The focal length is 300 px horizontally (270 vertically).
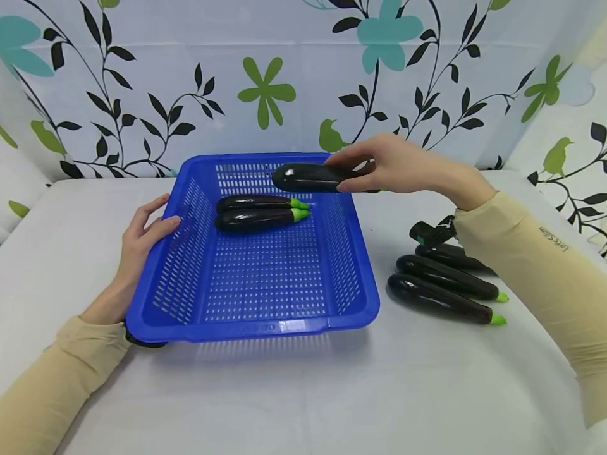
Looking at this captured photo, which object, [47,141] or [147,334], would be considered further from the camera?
[47,141]

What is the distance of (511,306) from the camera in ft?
1.409

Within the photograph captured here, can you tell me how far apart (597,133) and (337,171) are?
19.23 inches

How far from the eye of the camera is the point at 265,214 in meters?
0.539

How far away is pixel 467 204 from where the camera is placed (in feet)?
1.026

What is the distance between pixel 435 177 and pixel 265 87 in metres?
0.372

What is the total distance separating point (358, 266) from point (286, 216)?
0.214m

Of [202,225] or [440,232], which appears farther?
[202,225]

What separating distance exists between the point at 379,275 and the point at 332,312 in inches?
4.01

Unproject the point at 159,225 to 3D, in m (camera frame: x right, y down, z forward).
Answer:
(-0.182, -0.002, 0.390)

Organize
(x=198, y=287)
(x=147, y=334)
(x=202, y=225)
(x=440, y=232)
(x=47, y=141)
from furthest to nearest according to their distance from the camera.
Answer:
(x=47, y=141) > (x=202, y=225) > (x=198, y=287) > (x=440, y=232) > (x=147, y=334)

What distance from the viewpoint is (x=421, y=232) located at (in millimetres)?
367

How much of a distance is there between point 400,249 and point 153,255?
0.372 metres

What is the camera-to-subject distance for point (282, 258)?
0.495 metres

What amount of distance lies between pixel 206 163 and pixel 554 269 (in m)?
0.505

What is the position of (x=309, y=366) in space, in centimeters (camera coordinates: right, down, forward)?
(0.7, 19.3, 38.2)

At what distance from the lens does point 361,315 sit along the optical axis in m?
0.322

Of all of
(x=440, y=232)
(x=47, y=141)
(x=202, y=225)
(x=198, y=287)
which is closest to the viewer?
(x=440, y=232)

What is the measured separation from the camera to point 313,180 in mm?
440

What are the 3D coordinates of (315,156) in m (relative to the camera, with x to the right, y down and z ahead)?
(0.021, -0.138, 0.535)

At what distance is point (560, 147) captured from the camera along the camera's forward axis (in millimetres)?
582

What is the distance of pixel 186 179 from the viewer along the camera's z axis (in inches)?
19.09

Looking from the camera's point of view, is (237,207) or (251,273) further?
(237,207)
